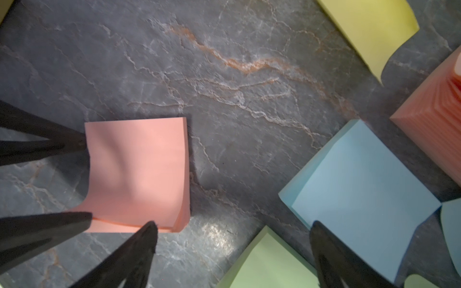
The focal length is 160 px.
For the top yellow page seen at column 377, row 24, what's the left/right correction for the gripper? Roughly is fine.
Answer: 4 in right
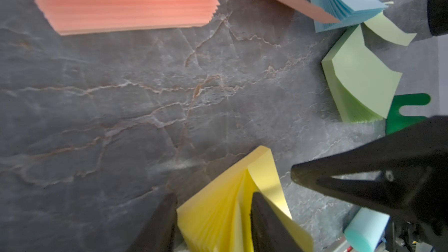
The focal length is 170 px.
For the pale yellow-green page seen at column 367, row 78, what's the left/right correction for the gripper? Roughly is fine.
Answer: 7 in right
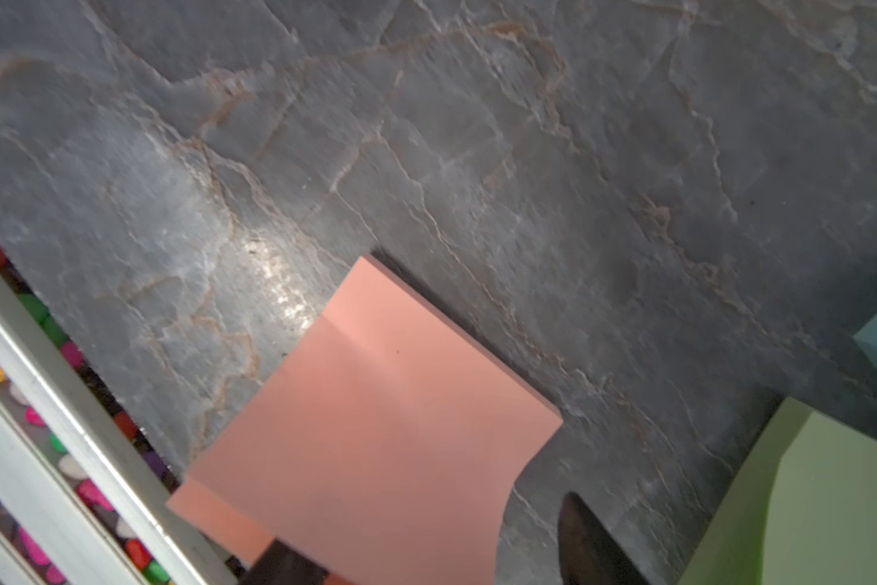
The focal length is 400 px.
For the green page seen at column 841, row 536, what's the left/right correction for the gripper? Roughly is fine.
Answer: 5 in right
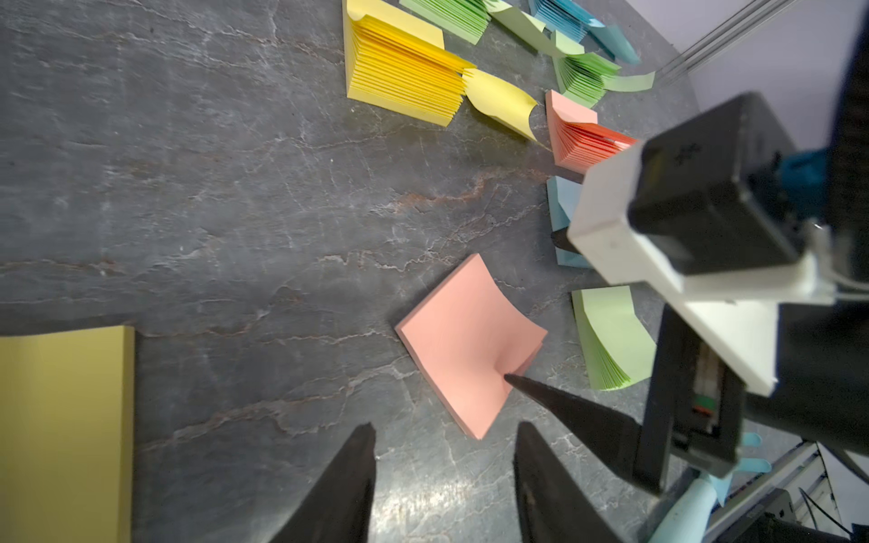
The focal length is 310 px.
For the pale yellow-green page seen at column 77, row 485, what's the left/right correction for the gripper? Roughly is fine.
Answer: 5 in left
